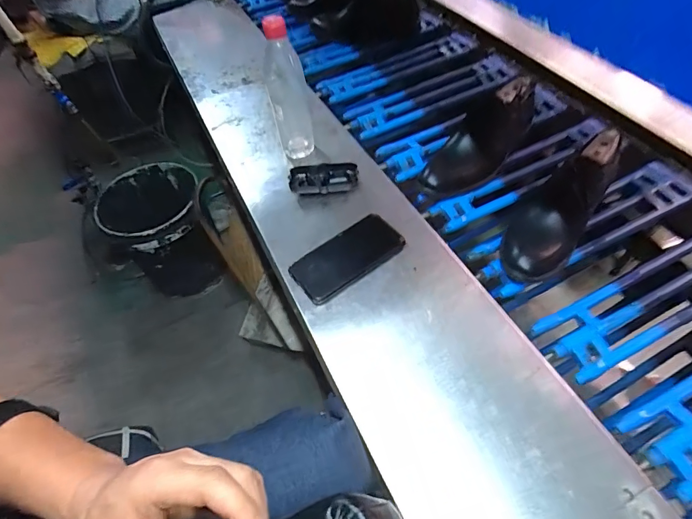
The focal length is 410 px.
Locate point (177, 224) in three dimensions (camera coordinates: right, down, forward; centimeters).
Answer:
(-48.1, -10.0, 118.2)

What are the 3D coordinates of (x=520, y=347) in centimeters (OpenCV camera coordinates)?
(21.0, 10.6, 49.9)

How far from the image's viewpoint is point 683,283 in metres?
0.592

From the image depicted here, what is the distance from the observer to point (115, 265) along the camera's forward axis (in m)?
1.569

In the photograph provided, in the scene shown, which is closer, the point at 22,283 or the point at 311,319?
the point at 311,319

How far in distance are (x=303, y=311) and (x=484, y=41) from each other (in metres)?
0.879

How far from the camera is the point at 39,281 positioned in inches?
62.81

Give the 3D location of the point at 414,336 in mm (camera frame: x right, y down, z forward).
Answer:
(87, 97, 524)

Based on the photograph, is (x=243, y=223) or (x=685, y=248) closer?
(x=685, y=248)

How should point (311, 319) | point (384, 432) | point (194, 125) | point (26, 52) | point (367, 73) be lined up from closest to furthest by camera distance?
point (384, 432), point (311, 319), point (367, 73), point (26, 52), point (194, 125)

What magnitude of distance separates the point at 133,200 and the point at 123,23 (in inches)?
26.29

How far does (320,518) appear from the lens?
31.3cm

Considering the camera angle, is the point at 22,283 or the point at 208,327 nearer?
the point at 208,327

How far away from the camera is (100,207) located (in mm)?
1367

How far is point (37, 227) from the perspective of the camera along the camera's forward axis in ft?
5.567

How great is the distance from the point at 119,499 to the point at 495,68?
3.377ft

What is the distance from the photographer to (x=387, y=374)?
1.630 feet

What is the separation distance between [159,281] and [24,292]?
58.2cm

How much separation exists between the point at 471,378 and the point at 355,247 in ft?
0.781

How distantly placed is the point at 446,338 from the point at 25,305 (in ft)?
5.618

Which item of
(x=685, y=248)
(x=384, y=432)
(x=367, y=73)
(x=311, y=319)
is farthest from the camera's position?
(x=367, y=73)

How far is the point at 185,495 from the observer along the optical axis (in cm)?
24.0

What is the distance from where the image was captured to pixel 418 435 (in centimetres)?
45.3
